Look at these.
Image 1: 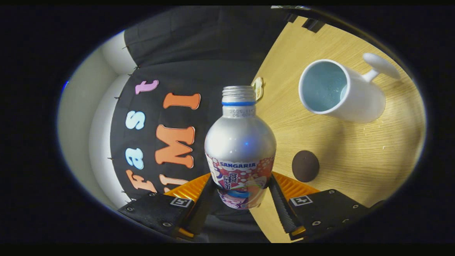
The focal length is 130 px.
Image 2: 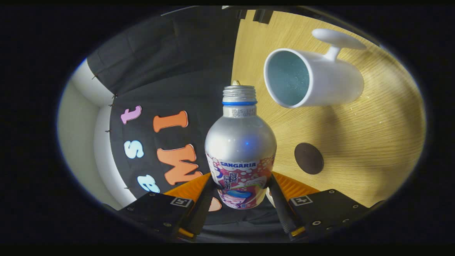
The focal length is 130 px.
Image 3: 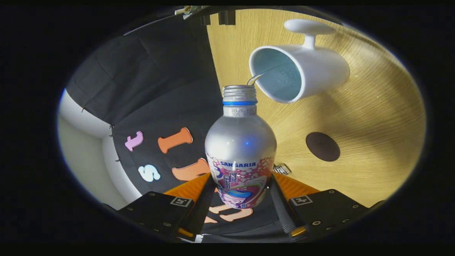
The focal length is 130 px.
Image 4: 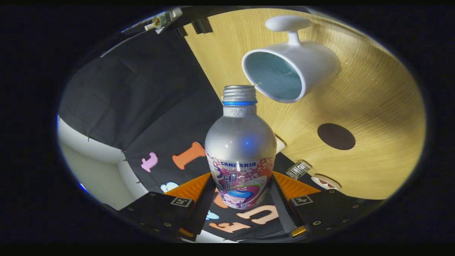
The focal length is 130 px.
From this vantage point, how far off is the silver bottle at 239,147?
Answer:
The photo places the silver bottle at 239,147 at a depth of 87 mm.
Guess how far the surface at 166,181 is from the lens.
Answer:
The surface at 166,181 appears at a camera distance of 715 mm.
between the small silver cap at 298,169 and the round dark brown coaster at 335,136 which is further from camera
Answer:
Between the round dark brown coaster at 335,136 and the small silver cap at 298,169, the one that lies farther from the camera is the small silver cap.
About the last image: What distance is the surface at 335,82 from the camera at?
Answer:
The surface at 335,82 is at a depth of 108 mm.
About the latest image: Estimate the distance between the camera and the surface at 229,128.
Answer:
The surface at 229,128 has a depth from the camera of 93 mm.
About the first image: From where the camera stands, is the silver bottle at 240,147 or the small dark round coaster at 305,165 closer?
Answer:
Comparing the silver bottle at 240,147 and the small dark round coaster at 305,165, the smaller distance from the camera belongs to the silver bottle.
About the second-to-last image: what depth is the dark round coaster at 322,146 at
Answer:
The dark round coaster at 322,146 has a depth from the camera of 189 mm.
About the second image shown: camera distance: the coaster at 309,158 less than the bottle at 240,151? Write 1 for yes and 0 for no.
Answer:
0
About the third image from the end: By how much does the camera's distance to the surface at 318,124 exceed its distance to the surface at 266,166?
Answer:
From the camera, the surface at 318,124 is more distant than the surface at 266,166 by 54 mm.
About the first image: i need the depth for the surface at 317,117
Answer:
The camera sees the surface at 317,117 at a depth of 170 mm.
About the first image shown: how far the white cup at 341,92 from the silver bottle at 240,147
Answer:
The Euclidean distance from the white cup at 341,92 to the silver bottle at 240,147 measures 144 mm.
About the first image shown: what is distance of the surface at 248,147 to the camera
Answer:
From where the picture was taken, the surface at 248,147 is about 89 mm away.
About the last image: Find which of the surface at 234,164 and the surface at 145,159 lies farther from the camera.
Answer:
Given the surface at 234,164 and the surface at 145,159, the farther one from the lens is the surface at 145,159.
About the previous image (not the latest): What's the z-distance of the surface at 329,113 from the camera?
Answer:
The camera's distance to the surface at 329,113 comes out to 139 mm.
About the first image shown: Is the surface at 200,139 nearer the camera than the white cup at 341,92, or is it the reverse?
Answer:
In the comparison between the surface at 200,139 and the white cup at 341,92, the closer to the camera is the white cup at 341,92.
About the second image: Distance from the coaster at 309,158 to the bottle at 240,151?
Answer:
In the real scene, the bottle at 240,151 and the coaster at 309,158 are separated by 179 mm, point to point.
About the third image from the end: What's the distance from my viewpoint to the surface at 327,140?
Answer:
The z-distance from the camera to the surface at 327,140 is 139 mm.
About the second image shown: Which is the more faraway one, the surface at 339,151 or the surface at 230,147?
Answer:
Between the surface at 339,151 and the surface at 230,147, the more distant from the lens is the surface at 339,151.
